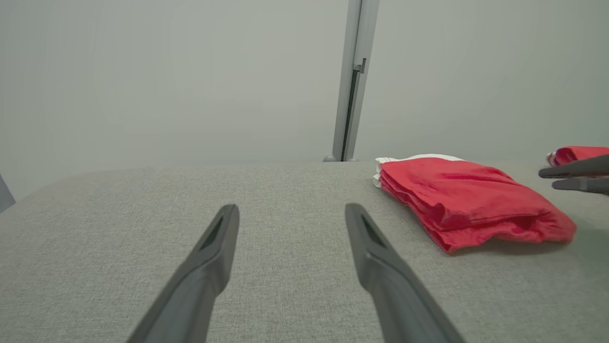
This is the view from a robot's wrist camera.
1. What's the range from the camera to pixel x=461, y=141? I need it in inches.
32 in
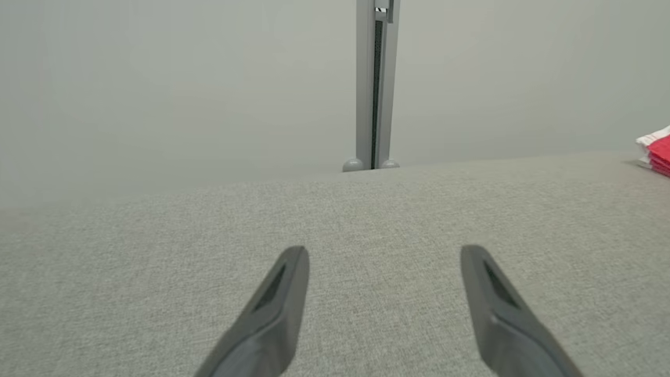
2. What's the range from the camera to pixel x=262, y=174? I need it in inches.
28 in
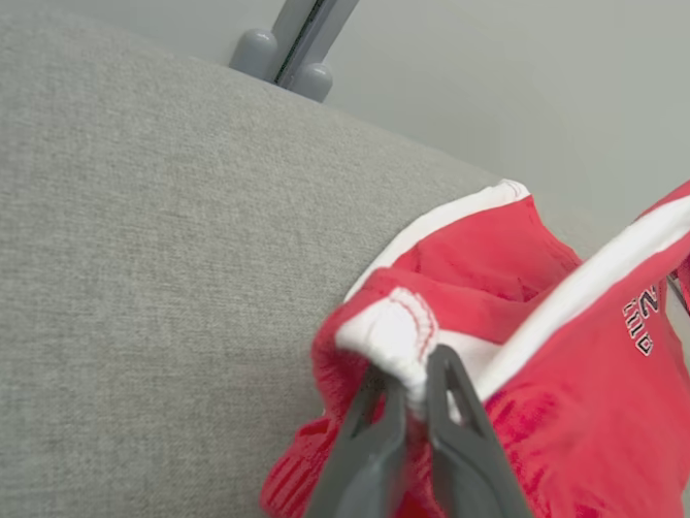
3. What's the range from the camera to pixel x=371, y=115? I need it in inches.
27 in
